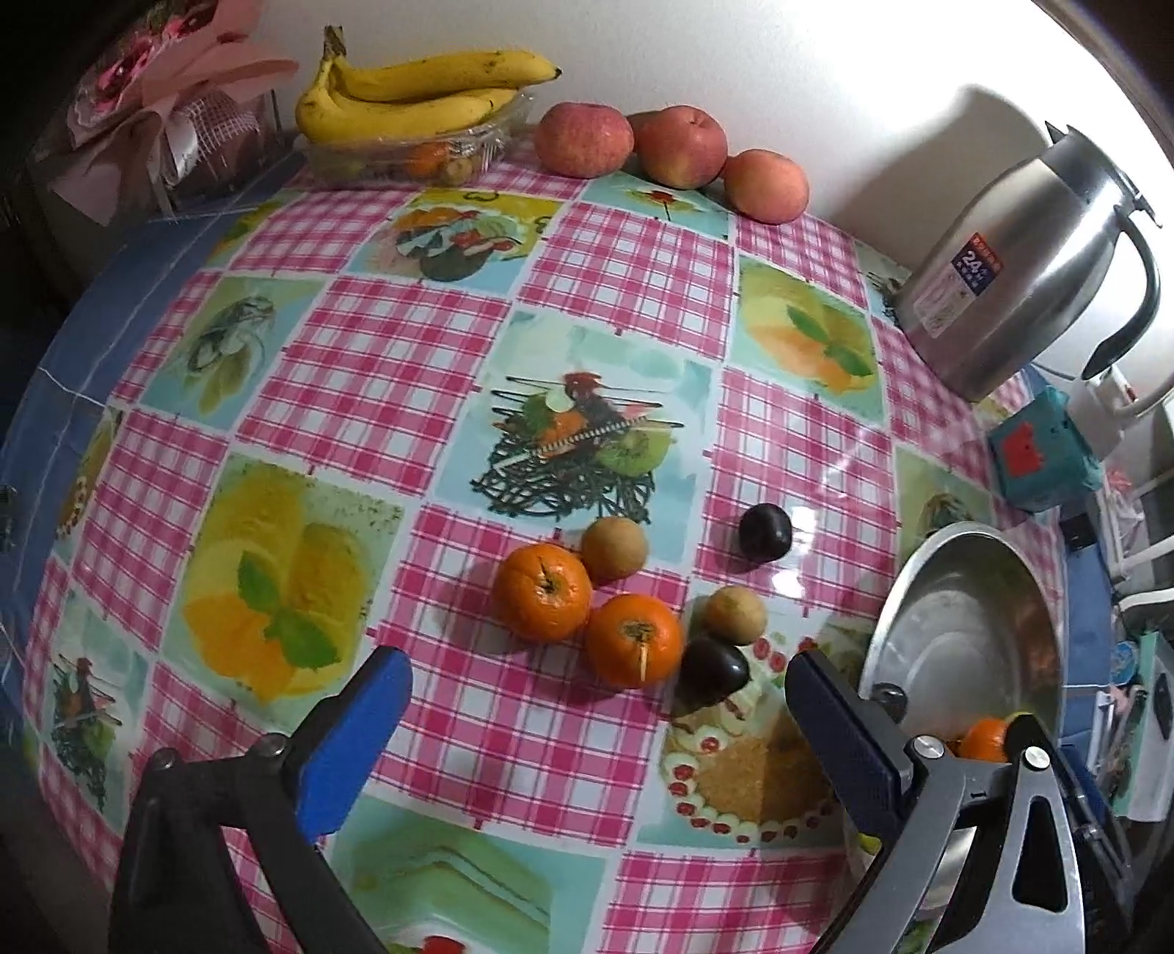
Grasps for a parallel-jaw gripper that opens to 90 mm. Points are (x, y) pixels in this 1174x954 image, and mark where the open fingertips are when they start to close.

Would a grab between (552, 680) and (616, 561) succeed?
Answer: Yes

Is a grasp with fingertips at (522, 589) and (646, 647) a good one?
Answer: No

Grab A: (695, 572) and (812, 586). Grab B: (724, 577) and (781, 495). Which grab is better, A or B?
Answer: B

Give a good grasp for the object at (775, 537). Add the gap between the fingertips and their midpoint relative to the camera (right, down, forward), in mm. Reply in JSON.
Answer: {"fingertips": [[732, 494], [784, 583]], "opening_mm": 48, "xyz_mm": [76, 10, 200]}

